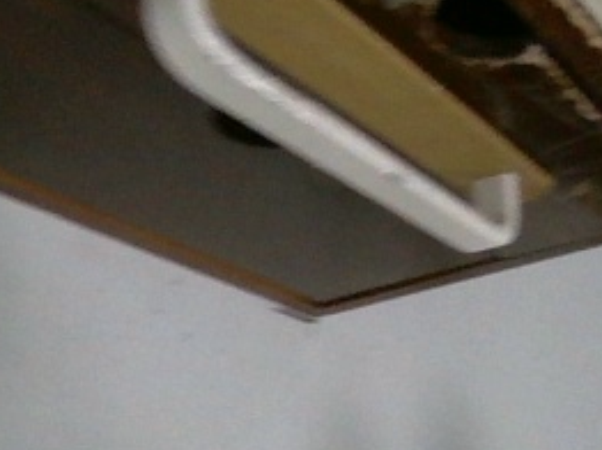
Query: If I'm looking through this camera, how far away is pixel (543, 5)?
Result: 25.0 centimeters
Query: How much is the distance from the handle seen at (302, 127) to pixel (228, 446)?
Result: 22.5 centimeters
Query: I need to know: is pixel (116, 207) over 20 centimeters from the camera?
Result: yes
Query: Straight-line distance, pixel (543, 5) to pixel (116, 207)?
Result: 18.5 centimeters
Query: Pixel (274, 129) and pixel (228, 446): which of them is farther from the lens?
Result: pixel (228, 446)
